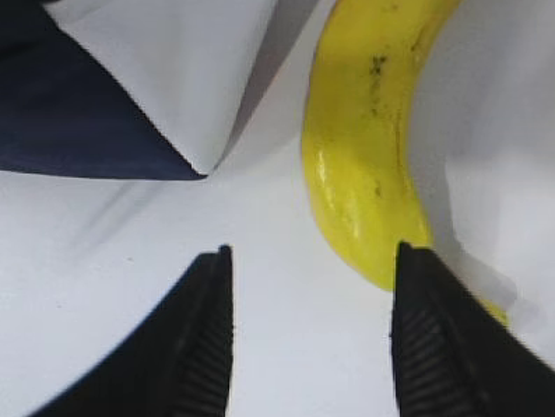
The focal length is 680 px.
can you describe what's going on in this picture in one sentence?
a black two-fingered gripper is over a white surface with a yellow banana on it and a dark blue and white object at the upper left.
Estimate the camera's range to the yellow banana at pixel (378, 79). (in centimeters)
Roughly 19.6 cm.
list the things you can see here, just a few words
banana, navy and white object, black gripper fingers, white surface
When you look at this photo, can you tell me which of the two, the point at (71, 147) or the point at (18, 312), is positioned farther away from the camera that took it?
The point at (18, 312).
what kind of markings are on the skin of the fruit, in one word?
spots
